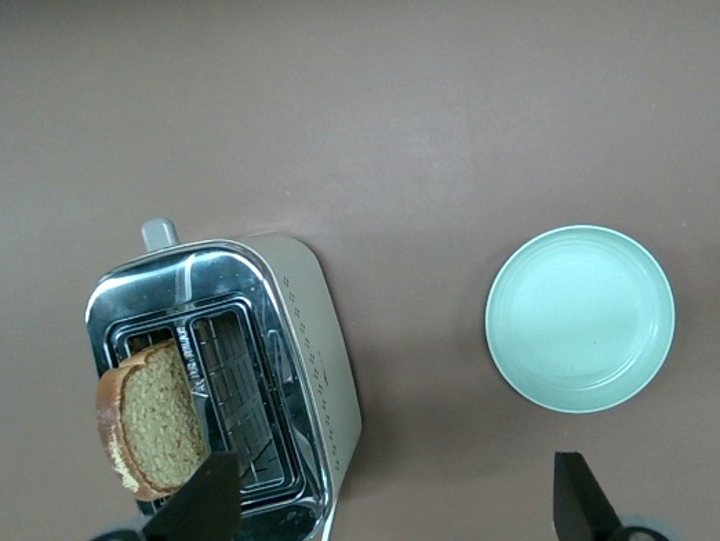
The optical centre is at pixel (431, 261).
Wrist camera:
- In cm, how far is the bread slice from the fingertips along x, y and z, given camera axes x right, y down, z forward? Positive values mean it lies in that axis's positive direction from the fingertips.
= (-18.7, 7.1, 21.6)
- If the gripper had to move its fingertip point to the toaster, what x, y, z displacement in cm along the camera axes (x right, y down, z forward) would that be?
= (-12.9, -2.6, 23.3)
